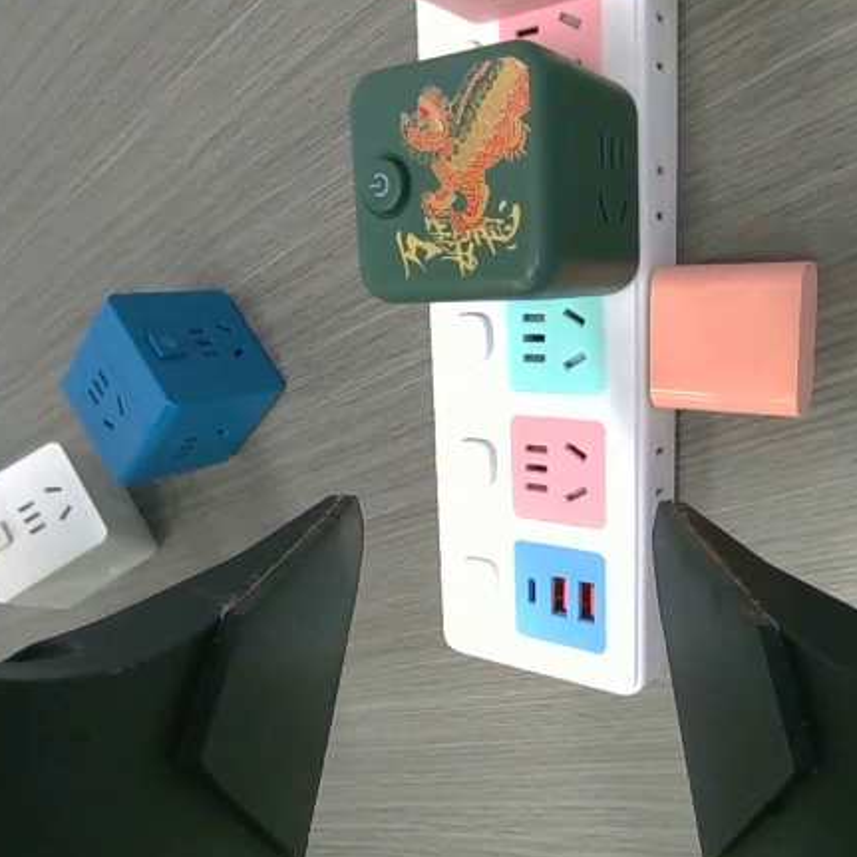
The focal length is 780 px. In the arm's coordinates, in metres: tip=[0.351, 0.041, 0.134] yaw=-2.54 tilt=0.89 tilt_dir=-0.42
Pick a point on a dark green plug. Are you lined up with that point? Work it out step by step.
Dark green plug: pixel (496, 154)
Spot straight below the gripper: (710, 433)
Gap right in the picture: about -0.020 m
Gap up in the picture: about 0.073 m
Picture right, in the arm's axes = (cos(yaw), sin(yaw)) = (cos(-2.54), sin(-2.54)) = (-0.824, -0.566)
Picture up, in the arm's axes = (-sin(yaw), cos(yaw)) = (0.566, -0.824)
Move = gap right * picture right + gap up * picture up = -0.020 * (-0.824, -0.566) + 0.073 * (0.566, -0.824) = (0.058, -0.049) m
Target = tip + move = (0.351, 0.041) + (0.058, -0.049) = (0.409, -0.008) m
Distance to move = sqrt(0.058^2 + (-0.049)^2) = 0.076 m
Lined up (within 0.02 m)? 0.076 >= 0.02, so no
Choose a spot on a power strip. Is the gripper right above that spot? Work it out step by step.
Power strip: pixel (547, 597)
Spot straight below the gripper: (710, 433)
Gap right in the picture: about -0.042 m
Gap up in the picture: about -0.055 m
Picture right, in the arm's axes = (cos(yaw), sin(yaw)) = (cos(-2.54), sin(-2.54)) = (-0.824, -0.566)
Picture up, in the arm's axes = (-sin(yaw), cos(yaw)) = (0.566, -0.824)
Move = gap right * picture right + gap up * picture up = -0.042 * (-0.824, -0.566) + (-0.055) * (0.566, -0.824) = (0.003, 0.069) m
Target = tip + move = (0.351, 0.041) + (0.003, 0.069) = (0.354, 0.110) m
Distance to move = sqrt(0.003^2 + 0.069^2) = 0.069 m
Lined up (within 0.02 m)? 0.069 >= 0.02, so no
